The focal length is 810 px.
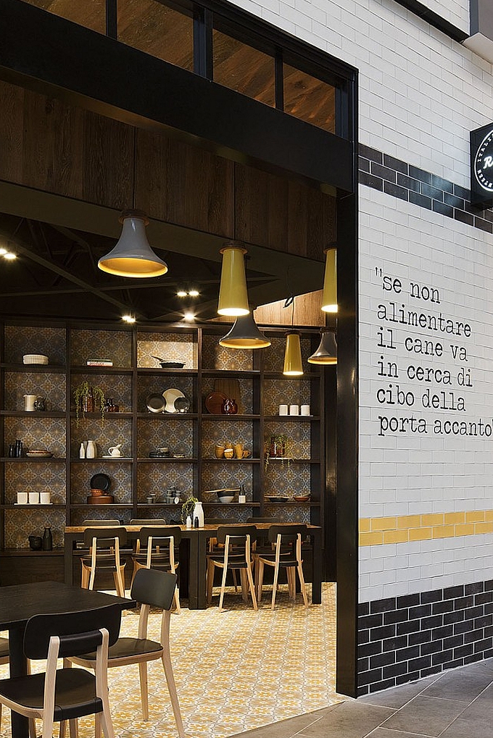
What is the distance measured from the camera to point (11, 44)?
3535 millimetres

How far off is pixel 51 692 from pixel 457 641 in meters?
3.34

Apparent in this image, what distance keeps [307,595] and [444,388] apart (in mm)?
4470

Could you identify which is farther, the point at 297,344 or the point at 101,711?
the point at 297,344

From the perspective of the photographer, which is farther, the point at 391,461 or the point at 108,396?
the point at 108,396

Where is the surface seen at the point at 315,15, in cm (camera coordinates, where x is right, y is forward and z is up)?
(43, 505, 221)

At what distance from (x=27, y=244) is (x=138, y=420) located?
3271 millimetres

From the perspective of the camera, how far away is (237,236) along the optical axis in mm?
6312

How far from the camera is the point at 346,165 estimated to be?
5.20 m

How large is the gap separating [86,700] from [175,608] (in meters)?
5.05

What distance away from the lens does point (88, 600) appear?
422 cm

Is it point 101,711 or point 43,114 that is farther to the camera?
point 43,114

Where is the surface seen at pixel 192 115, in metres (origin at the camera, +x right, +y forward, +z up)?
(-0.29, 4.31, 1.35)

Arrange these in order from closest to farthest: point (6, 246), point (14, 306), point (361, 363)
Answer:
point (361, 363)
point (6, 246)
point (14, 306)

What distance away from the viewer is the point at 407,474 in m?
5.46

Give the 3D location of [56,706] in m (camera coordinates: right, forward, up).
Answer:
(-0.82, 3.49, -1.45)

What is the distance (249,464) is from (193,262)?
351 centimetres

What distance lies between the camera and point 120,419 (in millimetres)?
10631

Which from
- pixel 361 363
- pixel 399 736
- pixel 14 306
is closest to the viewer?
pixel 399 736

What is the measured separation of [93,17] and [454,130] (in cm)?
287

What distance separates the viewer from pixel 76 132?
540 cm

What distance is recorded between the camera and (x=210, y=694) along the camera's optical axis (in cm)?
525

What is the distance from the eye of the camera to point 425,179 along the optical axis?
581 centimetres
